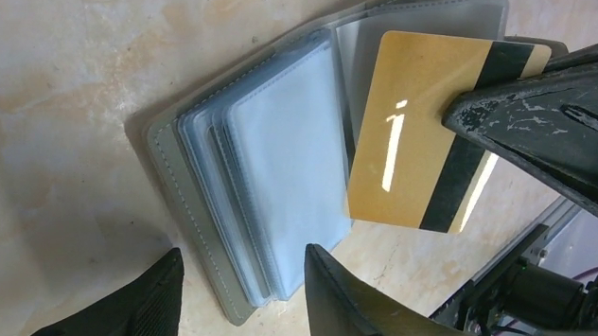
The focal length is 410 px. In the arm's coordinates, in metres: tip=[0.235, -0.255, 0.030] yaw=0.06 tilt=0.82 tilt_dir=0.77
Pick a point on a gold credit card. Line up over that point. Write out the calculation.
Gold credit card: at (421, 170)
Going straight down, the gripper lands at: (236, 249)
Offset right in the image ≈ 0.075 m
Offset up in the image ≈ 0.023 m
Image right, in the arm's axes = (cos(yaw), sin(yaw)) = (cos(0.06), sin(0.06)) = (0.998, 0.060)
Image up, in the arm's axes = (-sin(yaw), cos(yaw)) = (-0.060, 0.998)
Move = offset right × image right + offset up × image up = 0.075 × (0.998, 0.060) + 0.023 × (-0.060, 0.998) = (0.073, 0.027) m
New position = tip + move = (0.235, -0.255) + (0.073, 0.027) = (0.308, -0.228) m
Length of the move = √(0.073² + 0.027²) = 0.078 m
Lined up to begin with (within 0.02 m)? 0.078 ≥ 0.02, so no
